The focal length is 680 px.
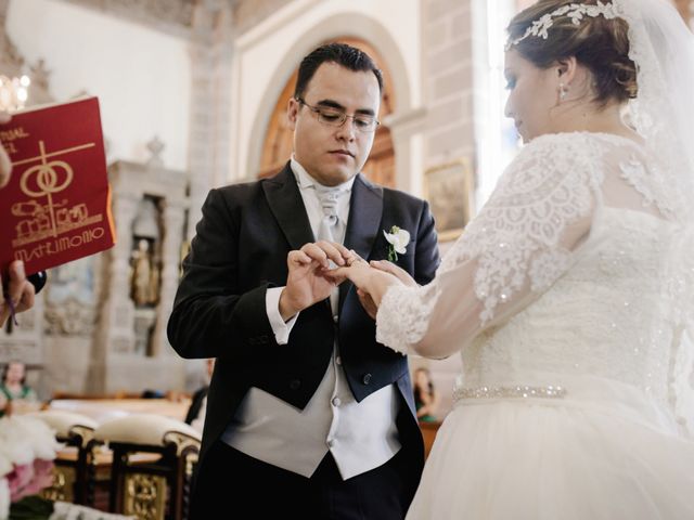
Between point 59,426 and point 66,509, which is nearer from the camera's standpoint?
point 66,509

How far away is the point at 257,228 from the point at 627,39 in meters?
1.05

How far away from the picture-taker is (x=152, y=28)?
10938mm

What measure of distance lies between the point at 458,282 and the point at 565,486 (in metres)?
0.47

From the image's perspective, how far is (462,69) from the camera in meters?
6.45

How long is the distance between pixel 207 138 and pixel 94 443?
8.12 meters

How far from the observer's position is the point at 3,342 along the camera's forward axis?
9258mm

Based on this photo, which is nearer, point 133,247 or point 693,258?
point 693,258

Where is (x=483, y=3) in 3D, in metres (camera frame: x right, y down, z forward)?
(1.31, -2.46, 6.51)

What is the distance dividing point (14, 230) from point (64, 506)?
0.50 metres

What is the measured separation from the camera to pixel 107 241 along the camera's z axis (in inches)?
53.3

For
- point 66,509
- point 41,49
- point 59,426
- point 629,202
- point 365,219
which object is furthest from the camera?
point 41,49

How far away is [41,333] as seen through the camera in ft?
31.6

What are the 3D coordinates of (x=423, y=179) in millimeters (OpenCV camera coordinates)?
(752, -795, 6672)

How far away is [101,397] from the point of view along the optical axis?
9.00 metres

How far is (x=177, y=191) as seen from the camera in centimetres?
1085

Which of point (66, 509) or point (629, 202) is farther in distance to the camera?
point (629, 202)

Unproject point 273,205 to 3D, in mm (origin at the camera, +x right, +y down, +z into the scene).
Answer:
(-207, -155, 1922)

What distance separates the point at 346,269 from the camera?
5.57 feet

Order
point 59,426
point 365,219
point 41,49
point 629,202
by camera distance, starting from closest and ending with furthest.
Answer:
point 629,202
point 365,219
point 59,426
point 41,49

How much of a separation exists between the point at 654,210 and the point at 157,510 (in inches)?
113

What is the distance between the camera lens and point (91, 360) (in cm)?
1002

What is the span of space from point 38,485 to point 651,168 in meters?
1.42
